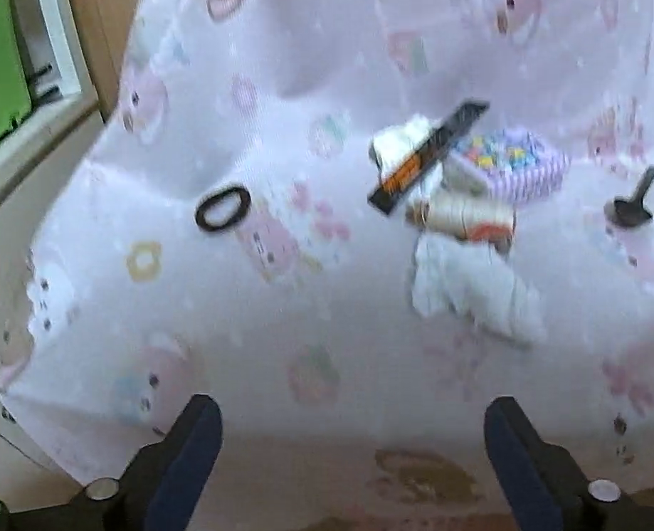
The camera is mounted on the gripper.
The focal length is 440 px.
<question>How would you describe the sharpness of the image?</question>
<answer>Soft and slightly blurry</answer>
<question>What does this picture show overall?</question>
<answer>A gripper's two dark fingers are above a pale patterned cloth with a few small items scattered on it, including a black ring, a long wrapper, a patterned box and crumpled white tissue.</answer>
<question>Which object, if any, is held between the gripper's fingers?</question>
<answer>The gripper isn't holding anything.</answer>
<question>how far away is the black spoon @ <632, 206> from the camera in this shot
Give it in mm. Number only.</question>
<answer>237</answer>
<question>Estimate depth: the crumpled white tissue @ <472, 292>. Give it in mm. Number only.</question>
<answer>190</answer>
<question>Is the surface at <299, 83> or is the purple box @ <518, 164> the farther one from the camera?</question>
<answer>surface at <299, 83></answer>
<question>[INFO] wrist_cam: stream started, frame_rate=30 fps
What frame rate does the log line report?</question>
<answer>The log reports a frame rate of 30 fps.</answer>
